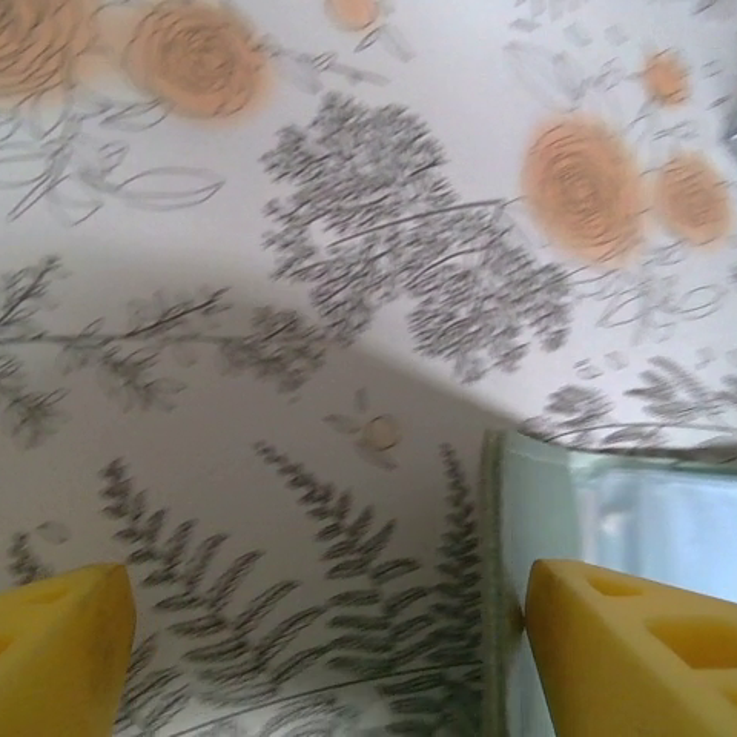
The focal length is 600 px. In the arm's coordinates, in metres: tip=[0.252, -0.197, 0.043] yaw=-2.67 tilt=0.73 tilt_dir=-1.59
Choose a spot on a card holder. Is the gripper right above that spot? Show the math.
Card holder: at (545, 507)
Going straight down, the gripper lands at: (276, 564)
Offset right in the picture ≈ 0.059 m
Offset up in the picture ≈ 0.009 m
Picture right, in the arm's axes = (cos(yaw), sin(yaw)) = (cos(-2.67), sin(-2.67)) = (-0.891, -0.454)
Picture up, in the arm's axes = (-sin(yaw), cos(yaw)) = (0.454, -0.891)
Move = offset right · picture right + offset up · picture up = 0.059 · (-0.891, -0.454) + 0.009 · (0.454, -0.891) = (-0.048, -0.035) m
Target = tip + move = (0.252, -0.197) + (-0.048, -0.035) = (0.204, -0.232) m
Length of the move = √((-0.048)² + (-0.035)²) = 0.059 m
Lined up (within 0.02 m)? 0.059 ≥ 0.02, so no
